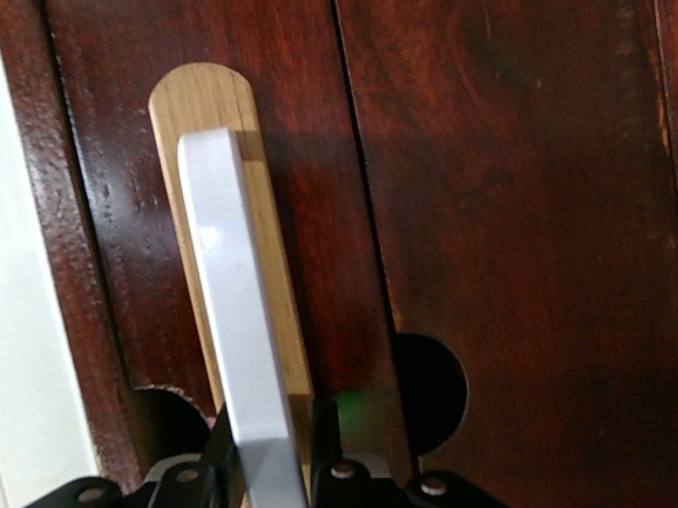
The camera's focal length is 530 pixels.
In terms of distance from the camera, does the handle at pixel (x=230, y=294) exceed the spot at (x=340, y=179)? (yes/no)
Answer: no
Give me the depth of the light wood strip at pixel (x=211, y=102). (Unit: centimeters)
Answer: 14.5
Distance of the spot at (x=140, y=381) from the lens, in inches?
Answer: 6.2
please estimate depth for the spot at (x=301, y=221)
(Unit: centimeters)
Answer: 15.6
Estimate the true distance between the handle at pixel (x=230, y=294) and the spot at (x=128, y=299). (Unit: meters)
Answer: 0.046
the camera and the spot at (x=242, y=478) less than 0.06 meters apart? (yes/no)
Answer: no
